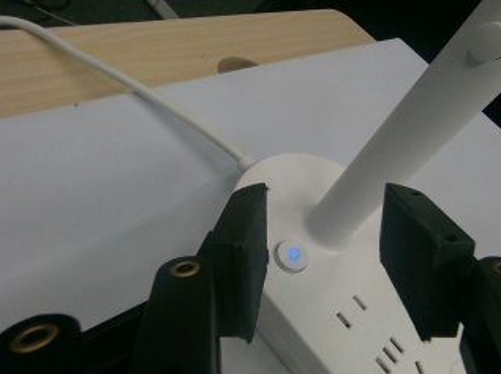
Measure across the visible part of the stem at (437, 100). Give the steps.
Actual size: about 2.1 cm
Opposite edges: (419, 80), (463, 127)
Size in pixels = sqrt((463 - 419)^2 + (127 - 80)^2) = 64 px
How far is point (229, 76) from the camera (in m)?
0.265
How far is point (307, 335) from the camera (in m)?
0.139
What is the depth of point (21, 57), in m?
0.225
